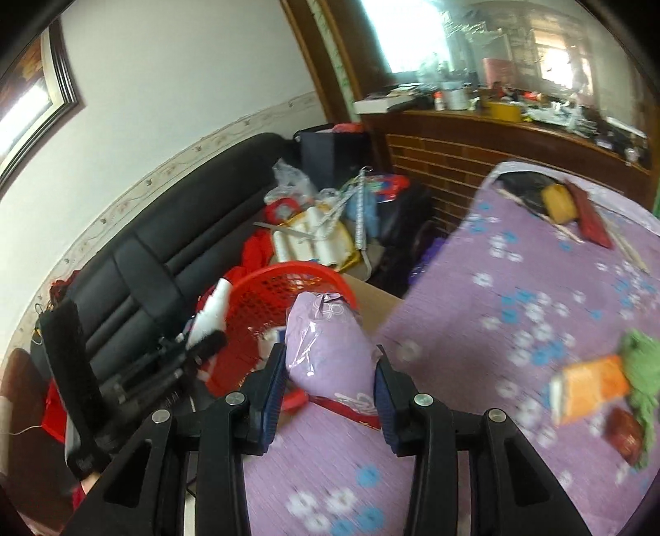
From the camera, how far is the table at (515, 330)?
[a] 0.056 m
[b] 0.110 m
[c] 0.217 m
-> c
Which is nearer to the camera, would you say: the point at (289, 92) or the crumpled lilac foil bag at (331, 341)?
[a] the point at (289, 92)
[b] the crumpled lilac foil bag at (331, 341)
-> b
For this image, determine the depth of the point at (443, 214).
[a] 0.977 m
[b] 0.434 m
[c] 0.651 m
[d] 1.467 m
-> a
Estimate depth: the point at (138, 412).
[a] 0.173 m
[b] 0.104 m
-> b
